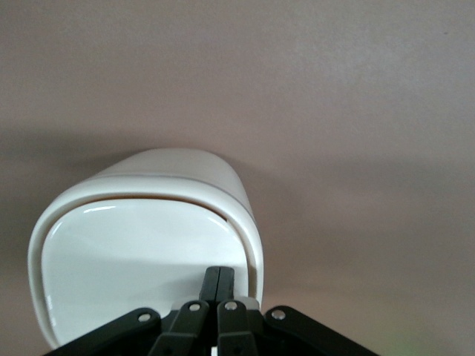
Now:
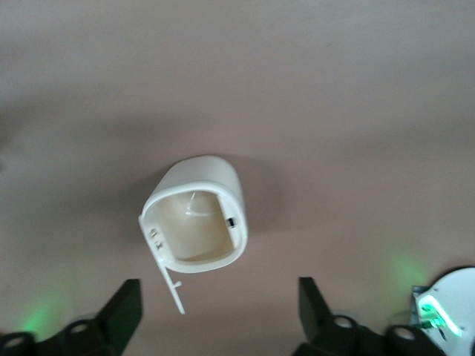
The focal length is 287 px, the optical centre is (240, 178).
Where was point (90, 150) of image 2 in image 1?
out of view
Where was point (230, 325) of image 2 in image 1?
out of view
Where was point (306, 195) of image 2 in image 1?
[336, 260]
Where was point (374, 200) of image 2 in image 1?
[428, 292]
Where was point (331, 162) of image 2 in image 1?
[389, 219]
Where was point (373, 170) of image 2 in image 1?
[442, 246]
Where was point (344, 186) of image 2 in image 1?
[395, 260]
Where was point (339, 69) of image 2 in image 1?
[449, 78]
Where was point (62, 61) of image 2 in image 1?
out of view
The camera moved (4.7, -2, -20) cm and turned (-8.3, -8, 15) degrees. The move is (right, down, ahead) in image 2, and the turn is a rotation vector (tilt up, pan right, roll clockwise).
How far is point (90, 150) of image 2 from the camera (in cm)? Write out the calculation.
Same point in image 1: out of view, so can't triangulate
Depth by eye ≈ 46.0 cm
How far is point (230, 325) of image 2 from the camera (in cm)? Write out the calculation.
Same point in image 1: out of view, so can't triangulate
Depth by eye ≈ 63.3 cm
